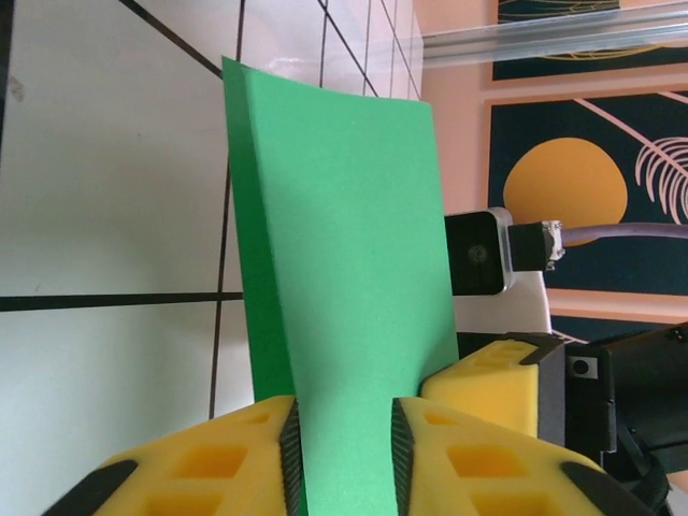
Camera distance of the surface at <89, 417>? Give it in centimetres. About 13.5 centimetres from the camera.
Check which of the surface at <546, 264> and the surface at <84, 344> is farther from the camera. The surface at <546, 264>.
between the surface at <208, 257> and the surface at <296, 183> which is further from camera The farther one is the surface at <208, 257>.
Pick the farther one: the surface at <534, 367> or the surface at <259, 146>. The farther one is the surface at <534, 367>.
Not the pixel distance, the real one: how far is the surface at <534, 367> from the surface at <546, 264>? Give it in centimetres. They're about 7.9 centimetres apart.
